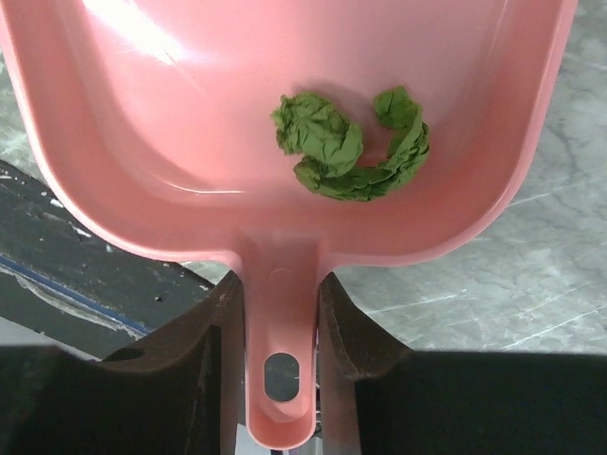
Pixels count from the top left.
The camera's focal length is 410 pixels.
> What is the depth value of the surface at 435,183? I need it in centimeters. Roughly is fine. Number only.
14
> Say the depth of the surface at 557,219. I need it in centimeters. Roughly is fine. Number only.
17
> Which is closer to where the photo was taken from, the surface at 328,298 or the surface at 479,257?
surface at 328,298
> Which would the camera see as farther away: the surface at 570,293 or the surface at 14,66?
surface at 570,293
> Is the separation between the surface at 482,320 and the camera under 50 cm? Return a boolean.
true
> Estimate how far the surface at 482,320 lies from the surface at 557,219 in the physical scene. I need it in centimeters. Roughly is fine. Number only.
7
